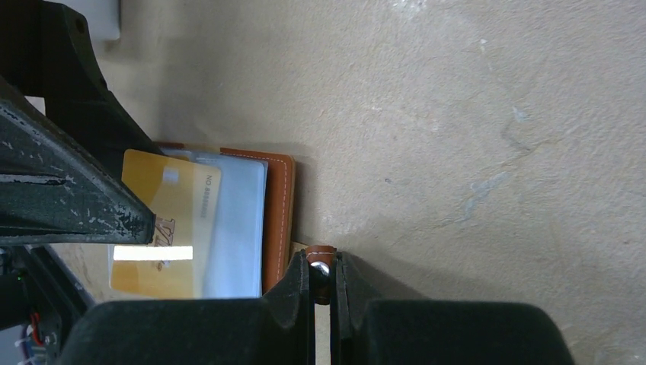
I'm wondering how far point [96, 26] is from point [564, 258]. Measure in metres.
0.300 m.
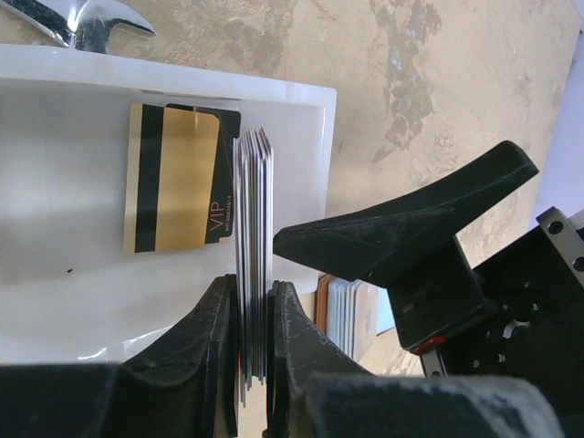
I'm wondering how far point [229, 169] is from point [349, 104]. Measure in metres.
0.143 m.
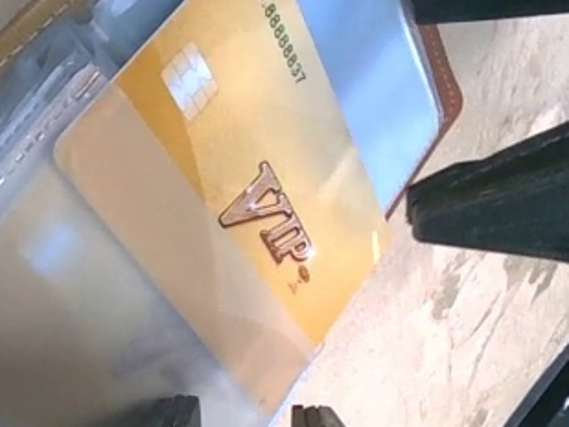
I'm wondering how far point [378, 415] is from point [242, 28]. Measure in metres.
0.153 m.
